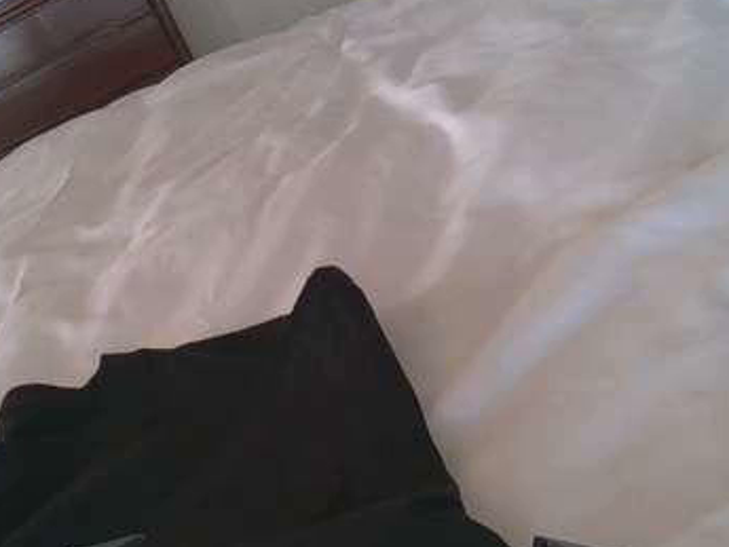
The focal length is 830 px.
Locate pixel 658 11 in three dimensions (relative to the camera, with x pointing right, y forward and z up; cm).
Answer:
(20.1, 60.7, 17.9)

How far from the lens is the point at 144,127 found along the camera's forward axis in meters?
1.104

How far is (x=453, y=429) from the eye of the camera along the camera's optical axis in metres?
0.310

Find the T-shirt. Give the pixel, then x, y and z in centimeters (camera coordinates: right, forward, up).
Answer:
(208,463), at (-6.8, 34.8, -8.3)

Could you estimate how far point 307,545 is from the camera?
265mm

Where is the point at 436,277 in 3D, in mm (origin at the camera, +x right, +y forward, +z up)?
(37, 440, -3)

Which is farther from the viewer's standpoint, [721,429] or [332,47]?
[332,47]

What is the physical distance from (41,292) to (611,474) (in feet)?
1.671

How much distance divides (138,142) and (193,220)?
16.94 inches

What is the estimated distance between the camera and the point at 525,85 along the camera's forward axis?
0.595 m

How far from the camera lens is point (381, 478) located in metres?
0.292

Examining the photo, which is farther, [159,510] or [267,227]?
[267,227]

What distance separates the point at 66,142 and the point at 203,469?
1.015m

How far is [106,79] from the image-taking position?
9.111 feet

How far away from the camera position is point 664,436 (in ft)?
0.886

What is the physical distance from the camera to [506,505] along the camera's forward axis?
26.7 centimetres

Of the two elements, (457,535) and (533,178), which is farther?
(533,178)

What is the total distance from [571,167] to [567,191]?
22 millimetres
